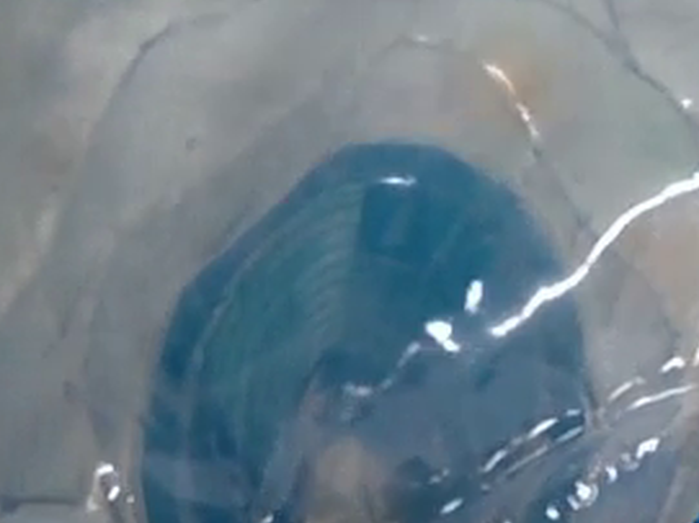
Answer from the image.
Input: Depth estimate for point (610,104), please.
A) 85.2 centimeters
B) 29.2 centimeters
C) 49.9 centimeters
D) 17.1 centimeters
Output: D
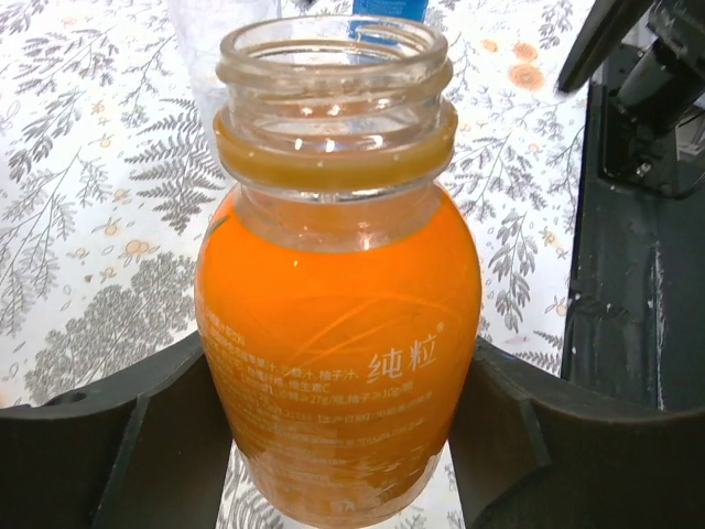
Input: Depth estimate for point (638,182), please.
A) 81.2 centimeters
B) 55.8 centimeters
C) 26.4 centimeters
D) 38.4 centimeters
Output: D
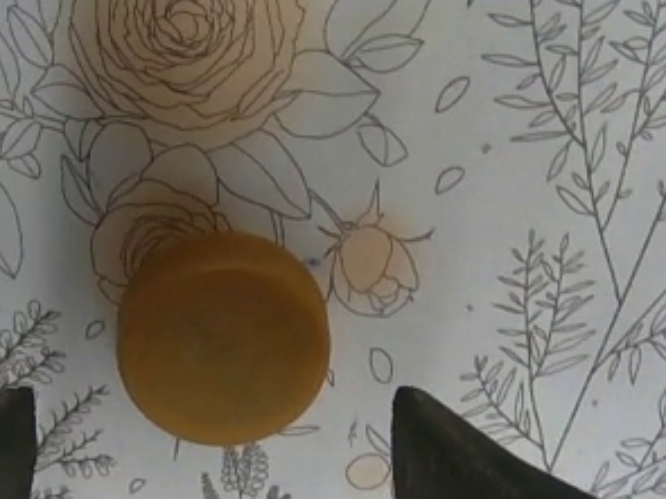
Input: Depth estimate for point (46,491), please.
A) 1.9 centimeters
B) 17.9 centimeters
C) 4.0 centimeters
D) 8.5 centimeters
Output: B
